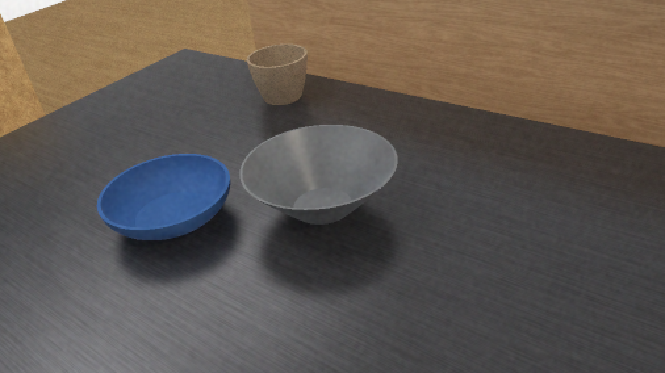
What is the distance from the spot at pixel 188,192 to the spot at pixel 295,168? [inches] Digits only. 6
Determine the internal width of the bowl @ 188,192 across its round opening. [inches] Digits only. 6
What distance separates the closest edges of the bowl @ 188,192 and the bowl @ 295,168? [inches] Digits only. 1
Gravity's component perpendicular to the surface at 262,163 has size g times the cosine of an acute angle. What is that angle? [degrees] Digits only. 50
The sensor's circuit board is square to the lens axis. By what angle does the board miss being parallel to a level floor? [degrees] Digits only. 56
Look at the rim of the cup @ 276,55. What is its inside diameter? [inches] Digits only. 3
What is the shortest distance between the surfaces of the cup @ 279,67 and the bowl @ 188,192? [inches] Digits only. 8
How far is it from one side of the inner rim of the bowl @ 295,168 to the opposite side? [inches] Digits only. 7
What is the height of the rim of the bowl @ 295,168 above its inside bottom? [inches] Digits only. 2
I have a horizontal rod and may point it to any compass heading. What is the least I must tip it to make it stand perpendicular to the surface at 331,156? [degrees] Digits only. 42
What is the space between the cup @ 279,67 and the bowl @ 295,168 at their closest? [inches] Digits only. 7
